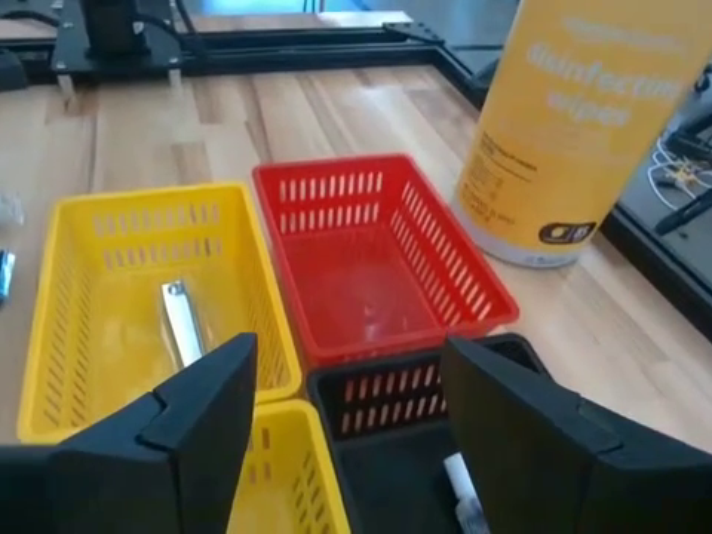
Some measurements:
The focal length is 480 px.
Left of the end effector or right of it, where's the red basket at column 438, row 289?
Confirmed: right.

my fingertips and the yellow basket at column 97, row 387, less than 340 millimeters apart?
yep

How far are you from the black basket at column 407, row 393? Measure from the fingertips. (Unit: millimeters)
Around 138 millimeters to the black basket at column 407, row 393.

Tell me whether the jaws would still fall short of the red basket at column 438, row 289 once pushed 81 millimeters along their axis.
yep

